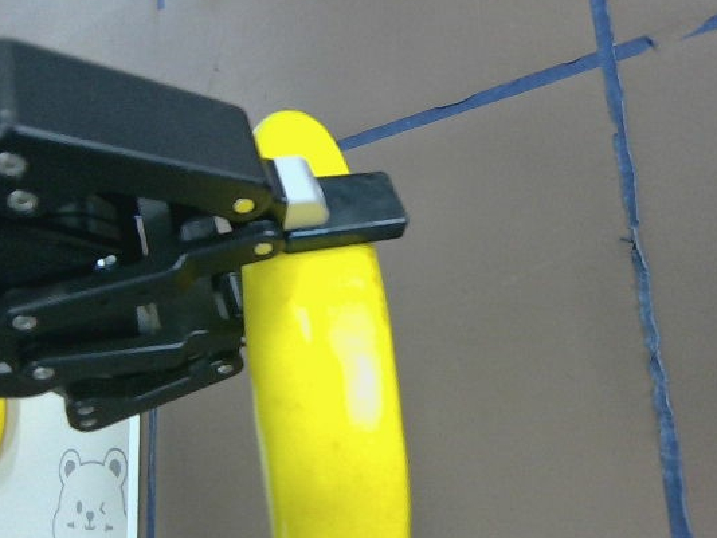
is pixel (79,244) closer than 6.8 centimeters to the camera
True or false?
false
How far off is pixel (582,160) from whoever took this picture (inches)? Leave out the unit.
13.9
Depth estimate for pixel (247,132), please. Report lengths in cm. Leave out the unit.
15.5
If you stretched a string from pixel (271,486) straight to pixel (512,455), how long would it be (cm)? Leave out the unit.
21.8
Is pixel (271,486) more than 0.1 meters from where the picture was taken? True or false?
true
